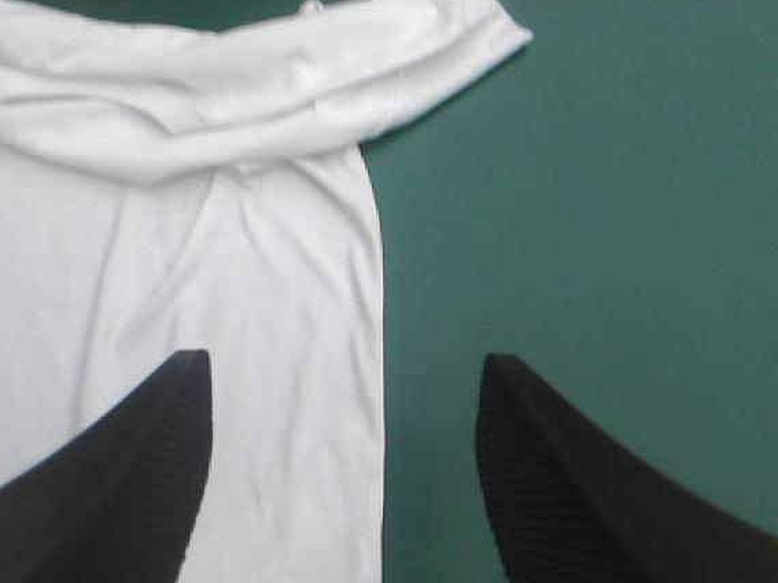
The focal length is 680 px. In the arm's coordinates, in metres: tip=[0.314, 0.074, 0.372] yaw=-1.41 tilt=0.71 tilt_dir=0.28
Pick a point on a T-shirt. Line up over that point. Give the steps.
T-shirt: at (126, 195)
Where the gripper would land: (383, 446)
Gap right in the image ≈ -0.171 m
Gap up in the image ≈ 0.155 m
Image right, in the arm's axes = (cos(yaw), sin(yaw)) = (cos(-1.41), sin(-1.41)) = (0.160, -0.987)
Image up, in the arm's axes = (-sin(yaw), cos(yaw)) = (0.987, 0.160)
Move = gap right × image right + gap up × image up = -0.171 × (0.160, -0.987) + 0.155 × (0.987, 0.160) = (0.126, 0.194) m
Goal = tip + move = (0.314, 0.074) + (0.126, 0.194) = (0.440, 0.268) m
Length of the move = √(0.126² + 0.194²) = 0.231 m
Lined up before moving (within 0.02 m)? 0.231 ≥ 0.02, so no
